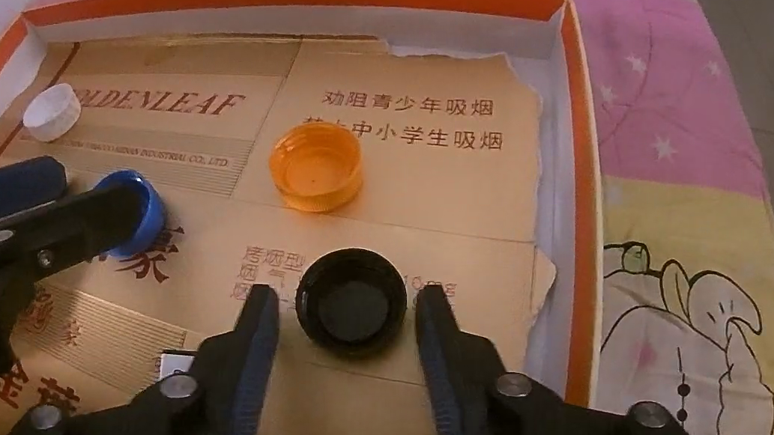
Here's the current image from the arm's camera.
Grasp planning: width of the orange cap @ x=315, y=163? 3.0 cm
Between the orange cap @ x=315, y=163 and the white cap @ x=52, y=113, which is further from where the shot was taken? The white cap
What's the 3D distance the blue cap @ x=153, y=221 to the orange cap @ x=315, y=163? 5.9 cm
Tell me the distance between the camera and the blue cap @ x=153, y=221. 14.6 cm
